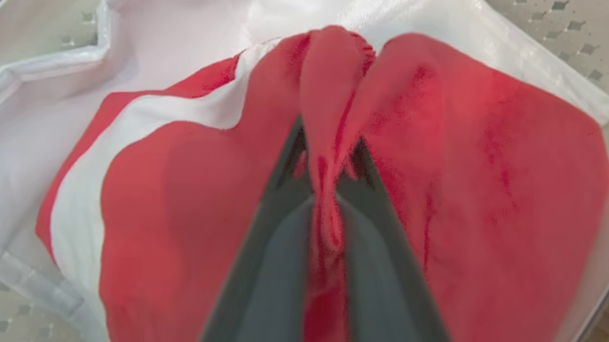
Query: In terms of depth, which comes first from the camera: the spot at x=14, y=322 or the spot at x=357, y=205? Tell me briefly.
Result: The spot at x=357, y=205, by the look of it.
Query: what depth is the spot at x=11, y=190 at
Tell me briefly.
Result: Looks like 0.169 m.
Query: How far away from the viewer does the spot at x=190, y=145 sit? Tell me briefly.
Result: The spot at x=190, y=145 sits about 0.134 m away.
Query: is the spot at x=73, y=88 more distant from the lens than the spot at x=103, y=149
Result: yes
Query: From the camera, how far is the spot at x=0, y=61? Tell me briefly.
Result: Its depth is about 0.145 m.
